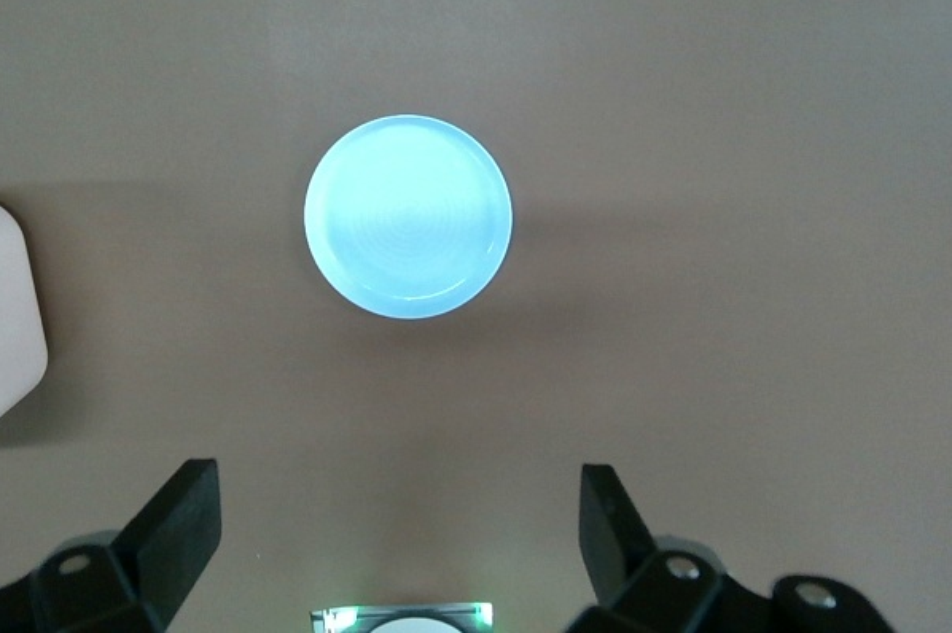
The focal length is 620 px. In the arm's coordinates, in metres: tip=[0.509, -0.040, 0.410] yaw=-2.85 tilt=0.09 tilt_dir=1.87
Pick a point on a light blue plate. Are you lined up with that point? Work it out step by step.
Light blue plate: pixel (408, 212)
Where the gripper would land: (429, 226)
Offset right in the image ≈ -0.019 m
Offset up in the image ≈ 0.013 m
Image right, in the arm's axes = (cos(yaw), sin(yaw)) = (cos(-2.85), sin(-2.85)) = (-0.958, -0.287)
Image up, in the arm's axes = (-sin(yaw), cos(yaw)) = (0.287, -0.958)
Move = offset right · image right + offset up · image up = -0.019 · (-0.958, -0.287) + 0.013 · (0.287, -0.958) = (0.022, -0.007) m
Target = tip + move = (0.509, -0.040) + (0.022, -0.007) = (0.531, -0.047) m
Distance to move = √(0.022² + (-0.007)²) = 0.023 m
Lined up (within 0.02 m)? 0.023 ≥ 0.02, so no
